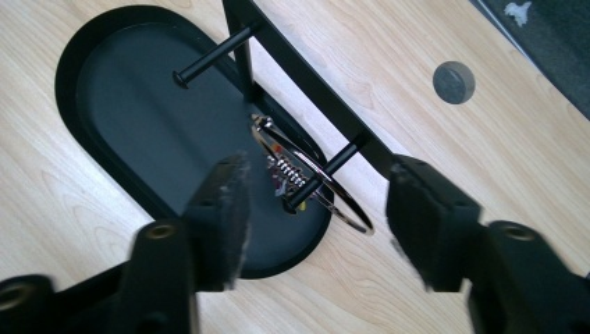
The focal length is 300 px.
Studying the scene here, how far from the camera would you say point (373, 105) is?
1.083ft

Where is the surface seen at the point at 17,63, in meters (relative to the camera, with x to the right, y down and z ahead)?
(-0.277, -0.103, 0.300)

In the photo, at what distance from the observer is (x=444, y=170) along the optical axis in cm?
33.0

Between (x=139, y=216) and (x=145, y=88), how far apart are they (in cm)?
12.9

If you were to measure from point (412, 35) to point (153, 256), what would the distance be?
14.31 inches

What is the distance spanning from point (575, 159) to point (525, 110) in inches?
3.11

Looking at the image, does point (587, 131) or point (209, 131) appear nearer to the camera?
point (209, 131)

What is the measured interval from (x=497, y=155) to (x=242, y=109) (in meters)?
0.28

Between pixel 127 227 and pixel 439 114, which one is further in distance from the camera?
pixel 439 114

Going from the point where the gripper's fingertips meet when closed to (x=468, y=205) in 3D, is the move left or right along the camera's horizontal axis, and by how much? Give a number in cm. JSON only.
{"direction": "right", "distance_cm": 3.1}

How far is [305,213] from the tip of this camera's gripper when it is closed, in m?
0.20

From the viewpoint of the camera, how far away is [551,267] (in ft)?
0.19

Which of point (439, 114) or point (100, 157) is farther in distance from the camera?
point (439, 114)

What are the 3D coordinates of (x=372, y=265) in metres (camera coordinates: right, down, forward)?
(0.081, 0.102, 0.314)

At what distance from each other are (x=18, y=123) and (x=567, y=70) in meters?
1.57

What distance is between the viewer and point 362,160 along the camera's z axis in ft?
1.06

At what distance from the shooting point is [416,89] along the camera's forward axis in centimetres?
33.5

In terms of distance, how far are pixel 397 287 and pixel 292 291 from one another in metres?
0.11

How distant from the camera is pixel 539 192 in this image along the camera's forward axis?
33.6cm

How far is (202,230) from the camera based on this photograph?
7.3 centimetres

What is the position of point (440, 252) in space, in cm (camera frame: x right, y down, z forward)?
(3.5, 2.1, 7.2)

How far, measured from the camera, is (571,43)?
3.714 ft

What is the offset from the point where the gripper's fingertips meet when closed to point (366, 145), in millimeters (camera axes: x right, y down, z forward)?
(21, -15, 12)

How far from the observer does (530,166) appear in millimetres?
338

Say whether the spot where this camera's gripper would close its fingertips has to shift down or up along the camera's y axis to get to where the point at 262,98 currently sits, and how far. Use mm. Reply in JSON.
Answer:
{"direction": "up", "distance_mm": 76}
